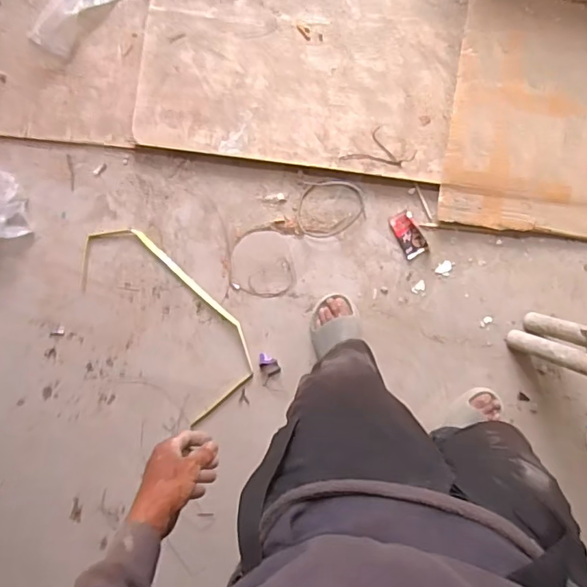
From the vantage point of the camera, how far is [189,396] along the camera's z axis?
1.253 metres

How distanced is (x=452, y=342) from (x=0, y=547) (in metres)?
1.245

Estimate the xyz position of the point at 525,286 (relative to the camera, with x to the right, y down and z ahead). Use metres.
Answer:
(0.526, -0.017, 1.112)

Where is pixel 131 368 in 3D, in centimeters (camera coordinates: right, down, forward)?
(-39.0, 18.1, 128.7)

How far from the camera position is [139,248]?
125.6 centimetres

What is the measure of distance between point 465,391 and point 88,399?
0.908m

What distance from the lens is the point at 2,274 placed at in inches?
51.44

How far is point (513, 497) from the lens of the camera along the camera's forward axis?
446 millimetres

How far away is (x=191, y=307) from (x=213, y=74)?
1.793ft

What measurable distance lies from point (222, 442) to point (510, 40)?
1.124 m

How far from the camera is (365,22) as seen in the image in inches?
44.25

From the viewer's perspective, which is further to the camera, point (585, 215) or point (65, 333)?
point (65, 333)

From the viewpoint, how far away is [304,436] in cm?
50.7

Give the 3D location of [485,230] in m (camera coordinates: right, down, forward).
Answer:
(0.433, -0.142, 1.110)

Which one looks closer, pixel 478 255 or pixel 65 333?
pixel 478 255

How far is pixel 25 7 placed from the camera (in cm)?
123.6

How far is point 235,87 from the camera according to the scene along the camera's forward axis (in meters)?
1.179

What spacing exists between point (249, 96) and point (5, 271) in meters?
0.734

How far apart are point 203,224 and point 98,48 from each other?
18.83 inches

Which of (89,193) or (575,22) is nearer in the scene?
(575,22)

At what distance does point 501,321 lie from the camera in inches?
44.38
